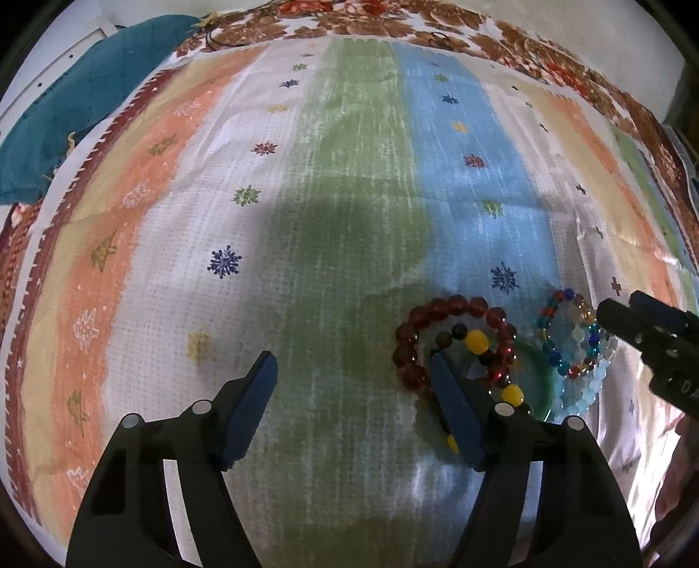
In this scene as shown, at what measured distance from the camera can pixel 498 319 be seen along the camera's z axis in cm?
14.3

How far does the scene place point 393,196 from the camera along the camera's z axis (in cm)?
18.7

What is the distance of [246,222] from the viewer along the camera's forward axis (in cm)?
17.2

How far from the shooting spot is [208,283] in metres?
0.152

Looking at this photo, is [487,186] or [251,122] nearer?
[487,186]

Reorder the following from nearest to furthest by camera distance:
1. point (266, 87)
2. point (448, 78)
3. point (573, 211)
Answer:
point (573, 211) < point (266, 87) < point (448, 78)

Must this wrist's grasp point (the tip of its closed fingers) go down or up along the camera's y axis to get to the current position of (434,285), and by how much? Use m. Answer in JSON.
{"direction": "up", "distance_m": 0.037}

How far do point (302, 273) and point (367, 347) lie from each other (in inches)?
2.31

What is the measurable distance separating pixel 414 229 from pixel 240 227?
0.392 ft

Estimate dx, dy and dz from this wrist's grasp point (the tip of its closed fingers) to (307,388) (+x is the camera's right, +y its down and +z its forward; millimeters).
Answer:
(-24, 18, 3)

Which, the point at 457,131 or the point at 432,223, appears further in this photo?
the point at 457,131

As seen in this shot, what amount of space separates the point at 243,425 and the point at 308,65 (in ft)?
1.305

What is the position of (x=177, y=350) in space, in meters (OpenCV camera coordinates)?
(-0.106, 0.037, 0.132)

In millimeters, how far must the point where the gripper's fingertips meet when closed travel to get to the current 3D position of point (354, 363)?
13

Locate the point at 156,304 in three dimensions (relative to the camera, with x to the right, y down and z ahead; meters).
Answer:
(-0.131, 0.011, 0.142)

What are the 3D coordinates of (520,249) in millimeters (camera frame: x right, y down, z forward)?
(125, -29, 173)

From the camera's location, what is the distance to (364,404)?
0.436 ft

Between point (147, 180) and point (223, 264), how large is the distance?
15.0 centimetres

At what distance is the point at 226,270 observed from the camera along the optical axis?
0.514 ft

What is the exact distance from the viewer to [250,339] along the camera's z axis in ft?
0.462

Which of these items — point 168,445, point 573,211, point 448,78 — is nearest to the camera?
point 168,445

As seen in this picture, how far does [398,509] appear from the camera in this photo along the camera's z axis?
0.108 metres

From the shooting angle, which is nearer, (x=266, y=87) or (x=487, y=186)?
(x=487, y=186)

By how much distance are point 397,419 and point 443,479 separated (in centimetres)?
4.8

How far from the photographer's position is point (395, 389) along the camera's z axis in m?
0.138

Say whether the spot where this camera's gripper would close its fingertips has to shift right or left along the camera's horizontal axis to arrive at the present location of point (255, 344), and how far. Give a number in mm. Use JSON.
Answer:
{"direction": "left", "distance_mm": 54}

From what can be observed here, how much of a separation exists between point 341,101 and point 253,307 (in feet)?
0.743
